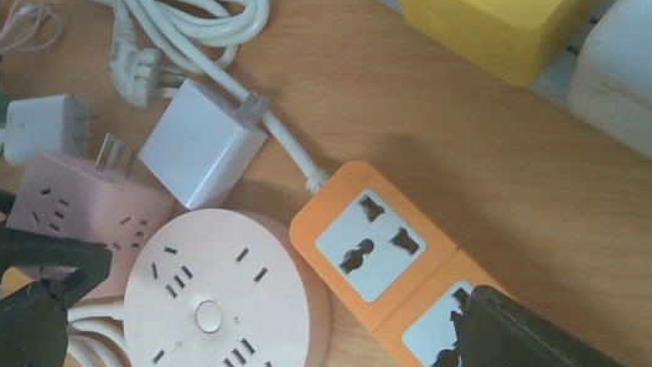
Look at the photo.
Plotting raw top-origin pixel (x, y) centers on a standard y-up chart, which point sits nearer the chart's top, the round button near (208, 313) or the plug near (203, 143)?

the round button

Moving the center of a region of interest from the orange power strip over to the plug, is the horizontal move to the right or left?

left

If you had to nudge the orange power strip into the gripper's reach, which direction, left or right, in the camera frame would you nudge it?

left

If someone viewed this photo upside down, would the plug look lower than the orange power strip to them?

yes

